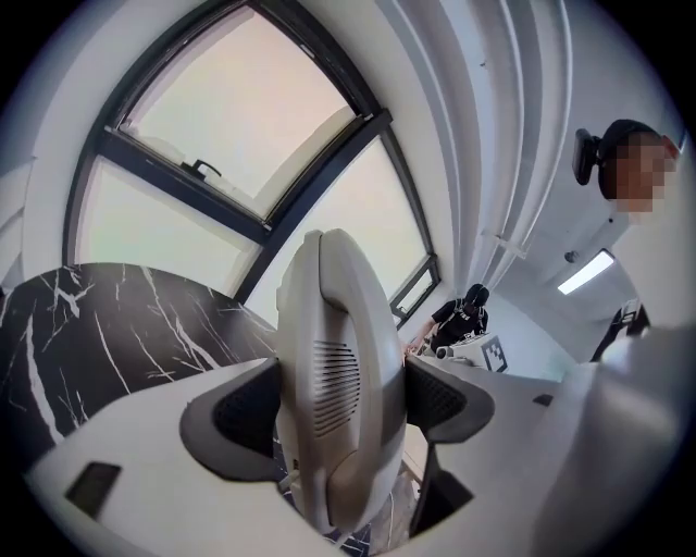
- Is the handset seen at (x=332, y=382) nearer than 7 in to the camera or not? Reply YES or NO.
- YES
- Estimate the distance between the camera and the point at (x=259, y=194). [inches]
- around 26.0 in
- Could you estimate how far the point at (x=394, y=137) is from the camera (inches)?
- around 30.3 in
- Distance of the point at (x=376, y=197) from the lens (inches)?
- around 41.2 in
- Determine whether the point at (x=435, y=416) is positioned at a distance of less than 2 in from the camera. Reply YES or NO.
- NO
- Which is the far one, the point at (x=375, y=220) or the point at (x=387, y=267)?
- the point at (x=387, y=267)
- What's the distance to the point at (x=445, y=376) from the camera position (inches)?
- around 2.7 in
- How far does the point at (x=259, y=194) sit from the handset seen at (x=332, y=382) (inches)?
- around 32.4 in
